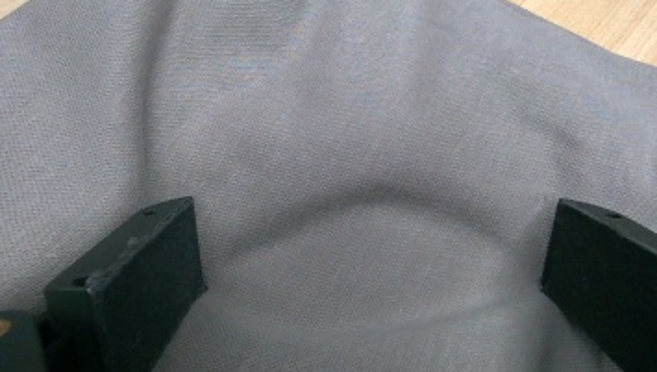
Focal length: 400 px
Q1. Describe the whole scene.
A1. A wrinkled grey fabric fills most of the view, with soft folds running across it. Two black gripper fingers reach in from the left and right sides. Bits of a light wood-look surface show at the top corners.

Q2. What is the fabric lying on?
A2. The fabric is lying on a light wood-look surface.

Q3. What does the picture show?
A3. It shows a close view of creased grey fabric between two black gripper fingers.

Q4. I want to know how far the spot at pixel <163, 32> is from the cloth near <343, 108>. Reply in plain English.
A4. They're about 6.6 centimeters apart.

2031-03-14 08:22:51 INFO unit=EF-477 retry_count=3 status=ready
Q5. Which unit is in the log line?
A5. The unit in the log line is EF-477.

Q6. Could you estimate how far the cloth near <343, 108> is from the camera? Reply in plain English.
A6. 12.7 centimeters.

